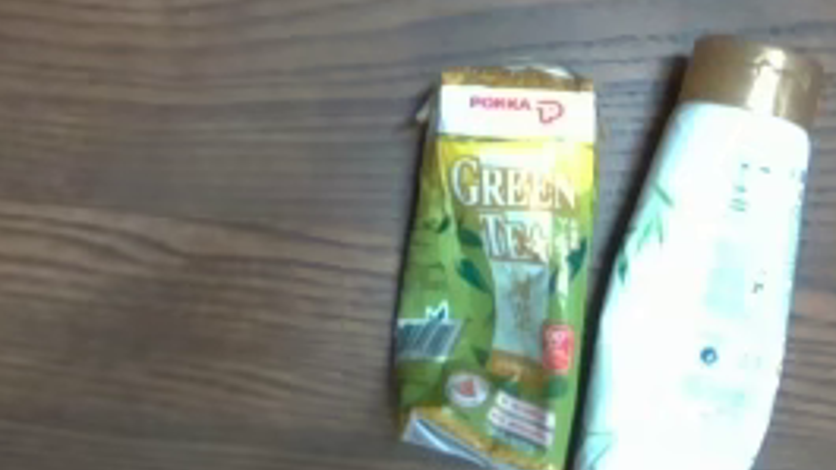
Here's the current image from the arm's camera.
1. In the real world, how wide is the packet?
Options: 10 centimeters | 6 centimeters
6 centimeters
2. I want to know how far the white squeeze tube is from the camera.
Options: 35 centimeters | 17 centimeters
35 centimeters
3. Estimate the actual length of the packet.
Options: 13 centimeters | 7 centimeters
13 centimeters
